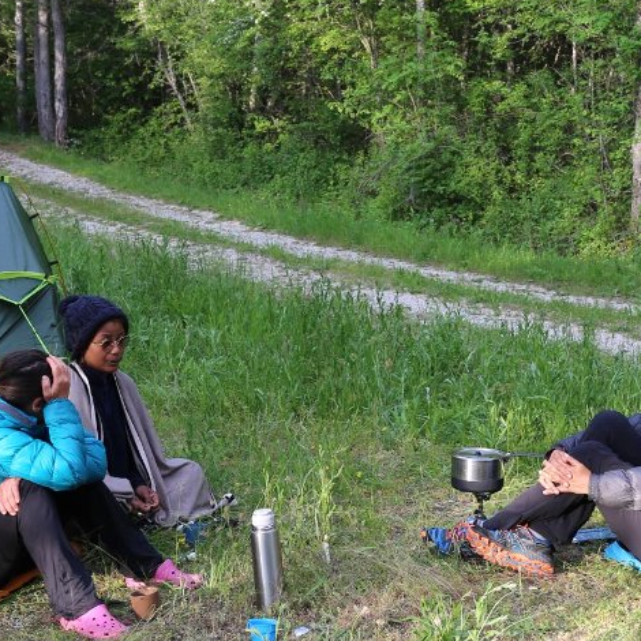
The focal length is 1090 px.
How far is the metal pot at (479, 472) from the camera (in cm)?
445.7
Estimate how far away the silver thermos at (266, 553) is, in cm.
419.1
